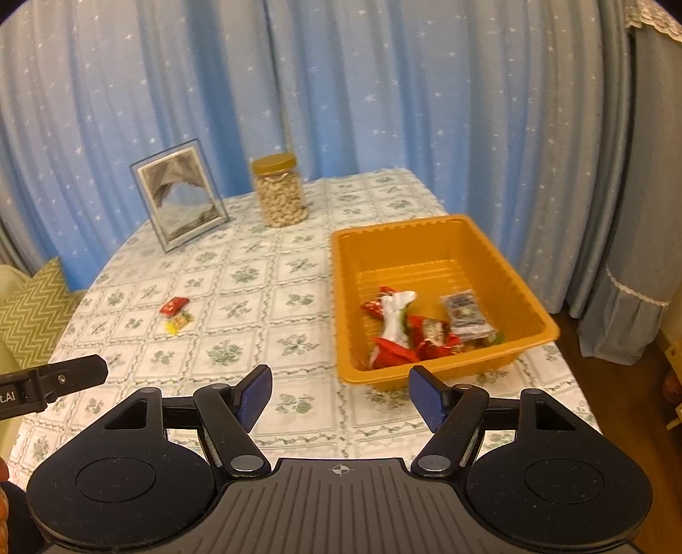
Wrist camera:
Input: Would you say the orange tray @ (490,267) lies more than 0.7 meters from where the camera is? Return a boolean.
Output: False
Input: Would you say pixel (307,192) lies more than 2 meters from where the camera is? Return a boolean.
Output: False
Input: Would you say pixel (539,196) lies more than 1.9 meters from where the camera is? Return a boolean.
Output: False
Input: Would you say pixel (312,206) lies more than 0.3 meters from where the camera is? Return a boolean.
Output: True
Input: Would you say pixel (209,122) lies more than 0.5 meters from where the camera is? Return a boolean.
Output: True
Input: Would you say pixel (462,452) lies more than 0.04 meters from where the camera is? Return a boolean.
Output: True
